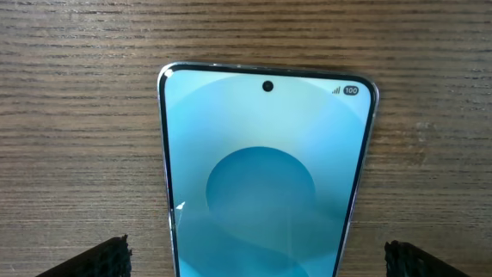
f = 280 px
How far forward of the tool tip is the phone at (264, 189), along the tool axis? 0.02 m
